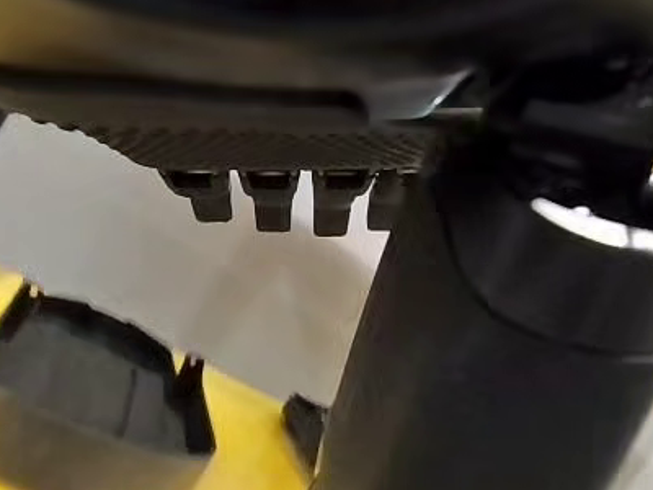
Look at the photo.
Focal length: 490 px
distance camera the spot at (521, 423)
~6.9 centimeters
Q: distance between the spot at (500, 456) and the spot at (537, 221)?
~3.4 centimeters
How much extra depth does the spot at (340, 430) have over the spot at (524, 285)?
~2.6 centimeters
So is the spot at (537, 221) further from the camera than 2 centimeters, would you say?
Yes
Range to the spot at (575, 379)?
~6.6 centimeters
